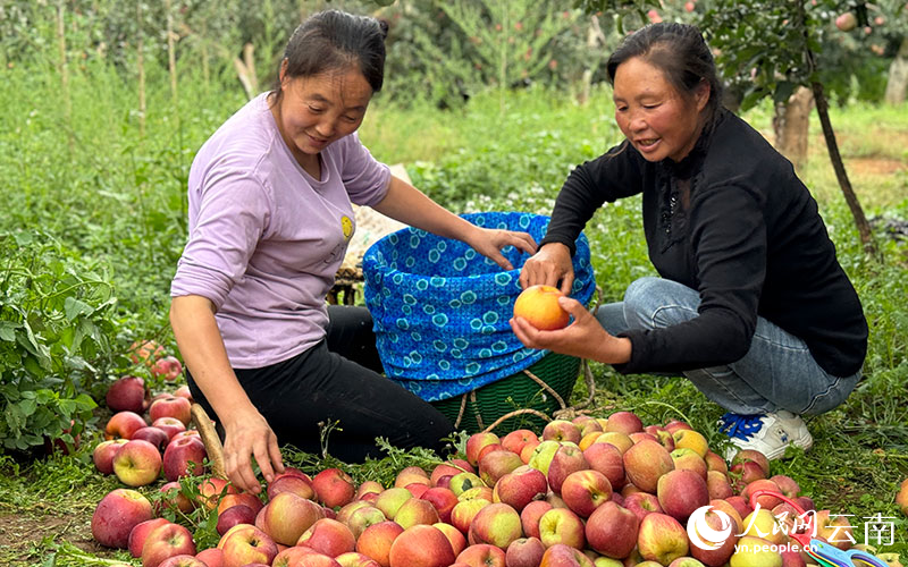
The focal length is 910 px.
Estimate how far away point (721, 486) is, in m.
1.999
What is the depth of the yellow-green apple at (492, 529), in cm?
184.3
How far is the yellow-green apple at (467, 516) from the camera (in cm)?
195.5
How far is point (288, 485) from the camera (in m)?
2.102
